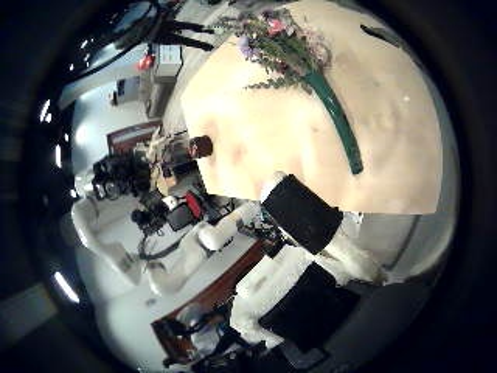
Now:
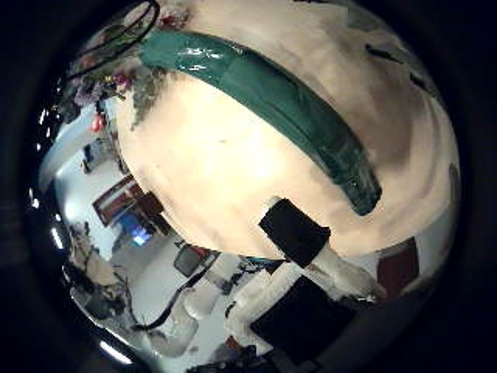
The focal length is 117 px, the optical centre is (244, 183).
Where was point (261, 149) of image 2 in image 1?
[328, 139]
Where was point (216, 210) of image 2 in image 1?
[283, 160]
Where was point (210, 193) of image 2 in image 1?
[287, 149]
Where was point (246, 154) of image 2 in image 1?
[321, 138]
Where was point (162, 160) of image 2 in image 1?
[258, 118]
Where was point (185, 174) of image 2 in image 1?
[276, 133]
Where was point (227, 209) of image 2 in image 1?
[293, 160]
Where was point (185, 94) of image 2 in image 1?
[307, 100]
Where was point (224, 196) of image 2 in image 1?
[297, 153]
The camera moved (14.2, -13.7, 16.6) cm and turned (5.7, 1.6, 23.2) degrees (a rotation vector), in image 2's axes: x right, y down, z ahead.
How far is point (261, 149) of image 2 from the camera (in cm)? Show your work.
Same point in image 1: (328, 139)
Lens distortion: too large to triangulate
Estimated depth ≈ 11.5 cm
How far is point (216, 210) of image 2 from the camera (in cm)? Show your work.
Same point in image 1: (283, 160)
Lens distortion: small
Without the rotation = (283, 160) rotated by (-5.7, -1.6, -23.2) degrees = (269, 159)
Parallax in x = 269 − 216 = 53 px
Pixels from centre = 269 − 244 = 25 px
Depth = (focal length × move right − pixels from centre × move ahead) / parallax = (117 × 14.2 − 25 × 16.6) / 53 = (1661.4 − 415) / 53 = 1246.4 / 53 = 23.5 cm
